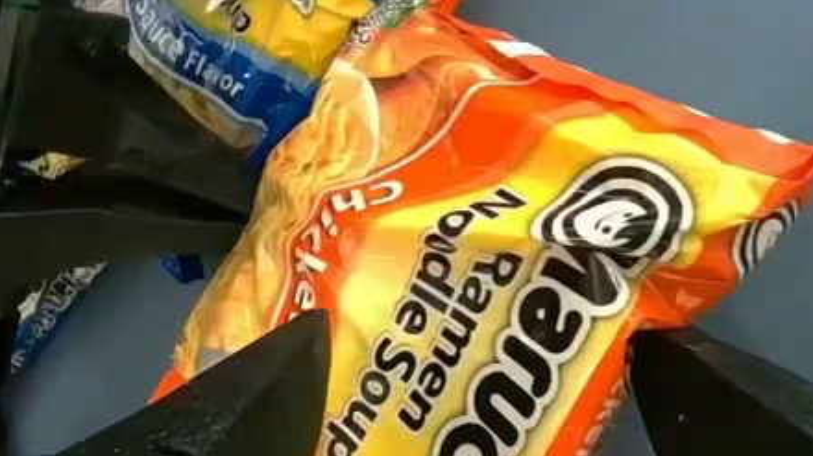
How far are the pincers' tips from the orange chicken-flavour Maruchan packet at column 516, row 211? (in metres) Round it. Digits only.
0.03
